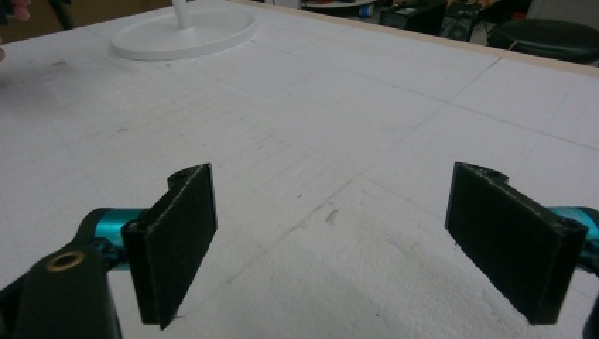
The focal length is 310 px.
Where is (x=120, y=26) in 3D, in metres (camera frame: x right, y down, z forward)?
(-0.317, -0.254, 0.542)

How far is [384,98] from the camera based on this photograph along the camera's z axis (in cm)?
27.7

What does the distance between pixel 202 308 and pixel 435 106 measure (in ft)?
0.762

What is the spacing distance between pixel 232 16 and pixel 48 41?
29.7 centimetres

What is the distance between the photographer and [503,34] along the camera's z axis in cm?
95.4

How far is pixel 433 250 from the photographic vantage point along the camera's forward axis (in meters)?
0.153

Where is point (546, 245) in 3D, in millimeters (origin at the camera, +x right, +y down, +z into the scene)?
(52, 16, 65)

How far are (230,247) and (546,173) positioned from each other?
0.645 feet

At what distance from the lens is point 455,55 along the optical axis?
0.341m

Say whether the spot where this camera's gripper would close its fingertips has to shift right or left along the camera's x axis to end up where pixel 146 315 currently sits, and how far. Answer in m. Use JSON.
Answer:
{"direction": "left", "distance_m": 0.042}

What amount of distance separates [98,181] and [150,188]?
4.3 centimetres

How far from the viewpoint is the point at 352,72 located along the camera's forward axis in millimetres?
323

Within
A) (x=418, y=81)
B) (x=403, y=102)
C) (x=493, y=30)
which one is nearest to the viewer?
(x=403, y=102)

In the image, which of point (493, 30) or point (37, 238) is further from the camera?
point (493, 30)

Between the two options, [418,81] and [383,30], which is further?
[383,30]

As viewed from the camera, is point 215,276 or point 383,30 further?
point 383,30

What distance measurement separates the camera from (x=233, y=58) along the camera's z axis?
1.245 feet

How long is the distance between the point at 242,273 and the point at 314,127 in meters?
0.134

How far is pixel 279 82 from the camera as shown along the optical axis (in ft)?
1.037

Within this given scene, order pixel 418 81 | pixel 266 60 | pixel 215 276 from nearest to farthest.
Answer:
pixel 215 276, pixel 418 81, pixel 266 60

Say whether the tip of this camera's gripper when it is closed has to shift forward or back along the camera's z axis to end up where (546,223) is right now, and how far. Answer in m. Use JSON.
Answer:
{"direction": "back", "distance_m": 0.048}

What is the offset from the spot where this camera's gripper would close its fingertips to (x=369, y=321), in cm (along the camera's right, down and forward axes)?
(2.1, 5.8, 1.7)

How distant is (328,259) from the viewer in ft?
0.505

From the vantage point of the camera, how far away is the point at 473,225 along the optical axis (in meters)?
0.090

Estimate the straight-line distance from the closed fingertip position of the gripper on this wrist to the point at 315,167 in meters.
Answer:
0.097

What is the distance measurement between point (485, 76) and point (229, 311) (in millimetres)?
307

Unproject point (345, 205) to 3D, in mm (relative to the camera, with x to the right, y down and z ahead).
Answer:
(27, 21, 181)
